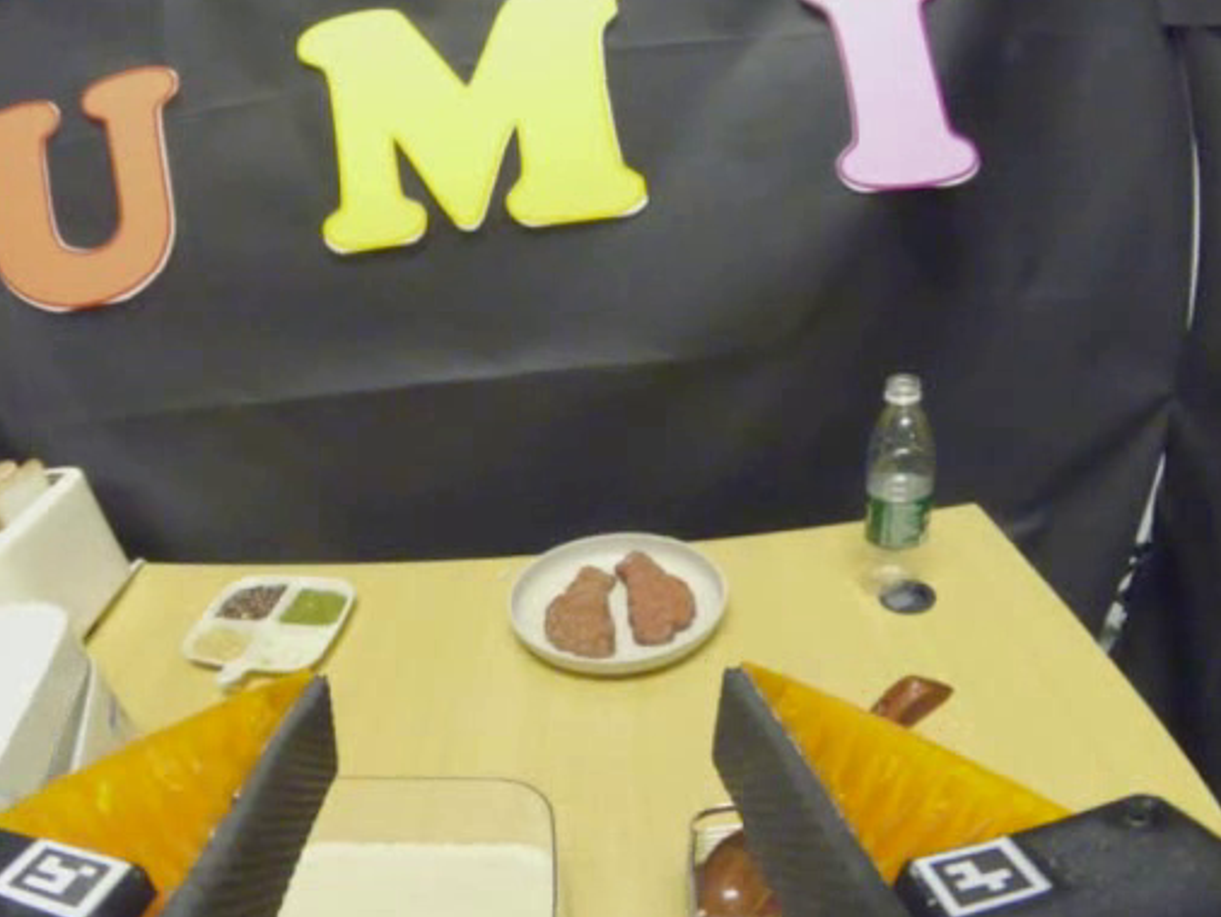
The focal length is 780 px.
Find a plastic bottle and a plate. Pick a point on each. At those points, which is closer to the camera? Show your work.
Plastic bottle: at (903, 457), depth ≈ 59.2 cm
Plate: at (592, 553), depth ≈ 76.2 cm
Comparison: 59.2 < 76.2
Answer: plastic bottle
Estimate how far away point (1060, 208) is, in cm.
76.6
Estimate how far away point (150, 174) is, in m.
0.81
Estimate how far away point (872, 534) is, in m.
0.62
